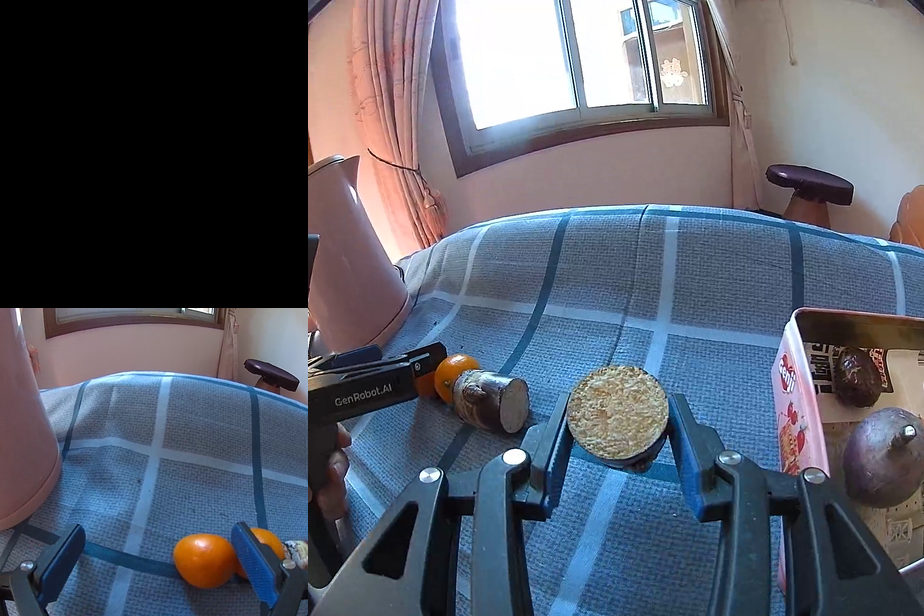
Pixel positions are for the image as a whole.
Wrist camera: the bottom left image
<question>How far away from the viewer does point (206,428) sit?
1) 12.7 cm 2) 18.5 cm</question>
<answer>2</answer>
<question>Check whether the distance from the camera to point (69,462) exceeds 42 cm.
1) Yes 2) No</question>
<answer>2</answer>
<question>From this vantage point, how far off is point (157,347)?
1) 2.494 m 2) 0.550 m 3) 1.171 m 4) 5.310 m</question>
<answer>3</answer>
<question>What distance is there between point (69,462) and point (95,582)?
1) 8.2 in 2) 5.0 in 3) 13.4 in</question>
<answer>2</answer>
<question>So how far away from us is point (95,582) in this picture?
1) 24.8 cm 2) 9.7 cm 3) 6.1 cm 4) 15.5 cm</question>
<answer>2</answer>
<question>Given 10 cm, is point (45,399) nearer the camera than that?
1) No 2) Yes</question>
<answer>1</answer>
